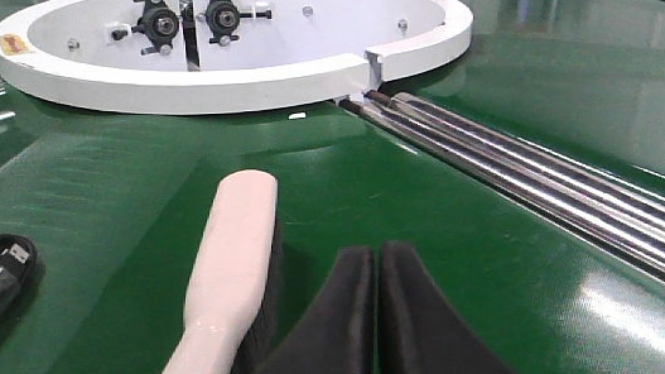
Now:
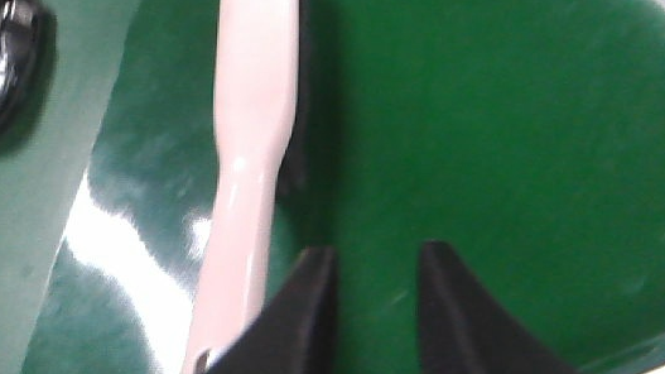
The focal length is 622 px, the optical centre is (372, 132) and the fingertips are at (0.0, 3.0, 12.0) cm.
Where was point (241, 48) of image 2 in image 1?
[219, 247]
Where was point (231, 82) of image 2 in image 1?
[206, 269]
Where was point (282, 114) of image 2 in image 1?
[251, 289]
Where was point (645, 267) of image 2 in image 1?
out of view
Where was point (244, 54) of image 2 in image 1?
[221, 251]
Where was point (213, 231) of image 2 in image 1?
[170, 363]
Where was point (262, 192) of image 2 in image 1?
[223, 339]
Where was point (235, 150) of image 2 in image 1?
[201, 313]
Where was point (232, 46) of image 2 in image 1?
[211, 247]
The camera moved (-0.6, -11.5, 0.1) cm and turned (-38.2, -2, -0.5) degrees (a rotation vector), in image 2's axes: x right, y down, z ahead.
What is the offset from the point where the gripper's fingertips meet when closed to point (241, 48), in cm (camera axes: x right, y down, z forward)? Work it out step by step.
Match in image 1: (219, 247)
Lens distortion: small
With the camera's turn undone = (219, 247) rotated by (38.2, 2, 0.5) degrees = (228, -196)
Parallax in y = -196 - 48 = -244 px
Pixels from centre = -196 - 132 = -328 px
Depth = (focal length * move down - pixels from centre * move ahead) / parallax = (622 * (-11.5) - (-328) * 0.1) / (-244) = (-7153 - (-32.8)) / (-244) = -7120.2 / (-244) = 29.2 cm
Right of the camera = (x - centre x) * depth / focal length = (241 - 372) * 29.2 / 622 = -6.1 cm
Down from the camera = (y - centre y) * depth / focal length = (48 - 132) * 29.2 / 622 = -3.9 cm
From the fingertips = (right, down, depth) - fingertips = (-6.1, -3.9, 29.2) - (0.0, 3.0, 12.0) = (-6.1, -6.9, 17.2) cm
Would the fingertips close on that exact spot? no
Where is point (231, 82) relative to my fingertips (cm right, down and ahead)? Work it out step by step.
Match in image 1: (206, 269)
Lens distortion: small
With the camera's turn undone = (206, 269) rotated by (38.2, 2, 0.5) degrees = (217, -169)
Parallax in y = -169 - 82 = -251 px
Pixels from centre = -169 - 132 = -301 px
Depth = (focal length * move down - pixels from centre * move ahead) / parallax = (622 * (-11.5) - (-301) * 0.1) / (-251) = (-7153 - (-30.1)) / (-251) = -7122.9 / (-251) = 28.4 cm
Right of the camera = (x - centre x) * depth / focal length = (231 - 372) * 28.4 / 622 = -6.4 cm
Down from the camera = (y - centre y) * depth / focal length = (82 - 132) * 28.4 / 622 = -2.3 cm
From the fingertips = (right, down, depth) - fingertips = (-6.4, -2.3, 28.4) - (0.0, 3.0, 12.0) = (-6.4, -5.3, 16.4) cm
Would the fingertips close on that exact spot? no
